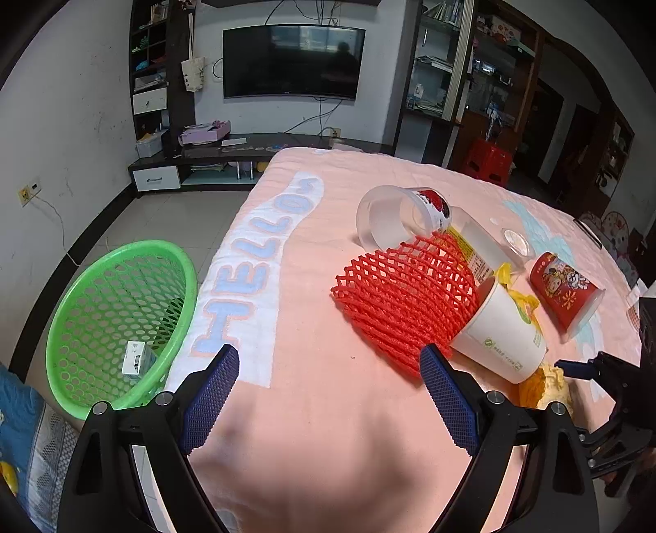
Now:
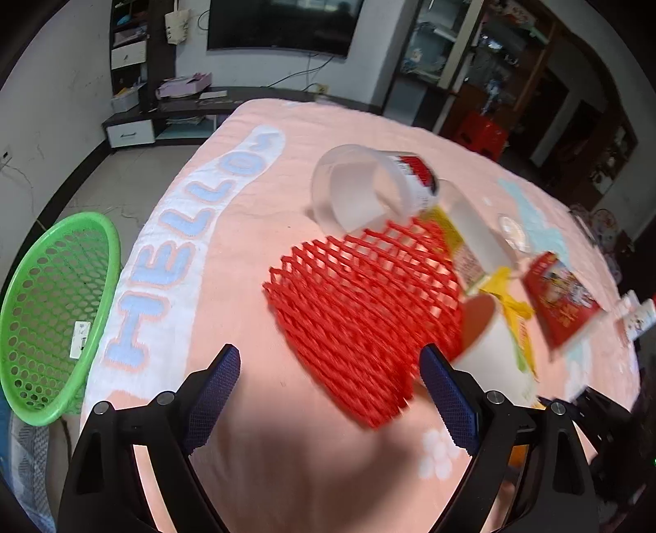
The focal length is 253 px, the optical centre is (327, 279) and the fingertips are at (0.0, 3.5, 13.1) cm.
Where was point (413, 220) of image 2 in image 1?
[435, 234]
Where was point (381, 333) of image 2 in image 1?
[423, 310]
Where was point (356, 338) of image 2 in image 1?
[406, 314]
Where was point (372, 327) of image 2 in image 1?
[416, 306]
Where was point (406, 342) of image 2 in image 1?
[439, 316]
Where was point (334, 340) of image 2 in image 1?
[391, 317]
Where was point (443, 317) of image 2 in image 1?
[463, 299]
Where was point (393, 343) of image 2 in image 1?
[432, 316]
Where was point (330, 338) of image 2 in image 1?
[388, 316]
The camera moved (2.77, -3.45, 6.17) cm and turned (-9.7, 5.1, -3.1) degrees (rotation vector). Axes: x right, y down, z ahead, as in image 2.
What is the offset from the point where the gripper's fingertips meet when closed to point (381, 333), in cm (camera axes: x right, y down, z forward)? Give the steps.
In image 1: (423, 310)
Lens distortion: small
Corrected for the turn = (423, 310) rotated by (9.7, -5.1, 3.1) degrees = (397, 271)
Shift in y = 271 - 333 = -62 px
Pixels from centre = 271 - 279 = -8 px
Depth = (focal length * move down - pixels from centre * move ahead) / shift = (253 * (-3.45) - (-8) * 6.17) / (-62) = (-872.85 - (-49.36)) / (-62) = -823.49 / (-62) = 13.3 cm
Right of the camera: about 3.0 cm
Down from the camera: about 2.9 cm
From the fingertips = (right, down, depth) - fingertips = (3.0, 2.9, 13.3) - (0.0, 3.5, 13.1) = (3.0, -0.6, 0.2) cm
Is that point where the fingertips would close? maybe
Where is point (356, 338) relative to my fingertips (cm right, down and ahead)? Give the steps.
In image 1: (406, 314)
Lens distortion: small
Corrected for the turn = (406, 314) rotated by (9.7, -5.1, 3.1) degrees = (380, 274)
Shift in y = 274 - 338 = -64 px
Pixels from centre = 274 - 279 = -5 px
Depth = (focal length * move down - pixels from centre * move ahead) / shift = (253 * (-3.45) - (-5) * 6.17) / (-64) = (-872.85 - (-30.85)) / (-64) = -842 / (-64) = 13.2 cm
Right of the camera = (x - centre x) * depth / focal length = (356 - 327) * 13.2 / 253 = 1.5 cm
Down from the camera = (y - centre y) * depth / focal length = (338 - 279) * 13.2 / 253 = 3.1 cm
From the fingertips = (right, down, depth) - fingertips = (1.5, 3.1, 13.2) - (0.0, 3.5, 13.1) = (1.5, -0.4, 0.1) cm
Is that point where the fingertips would close? yes
